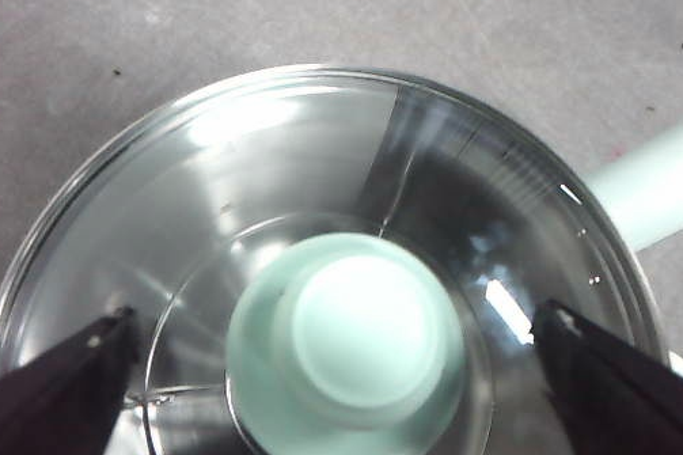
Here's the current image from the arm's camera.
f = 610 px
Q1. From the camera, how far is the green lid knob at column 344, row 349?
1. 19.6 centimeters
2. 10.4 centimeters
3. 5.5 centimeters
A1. 2.

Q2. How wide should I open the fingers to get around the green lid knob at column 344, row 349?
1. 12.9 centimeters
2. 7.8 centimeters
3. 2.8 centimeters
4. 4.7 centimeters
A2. 4.

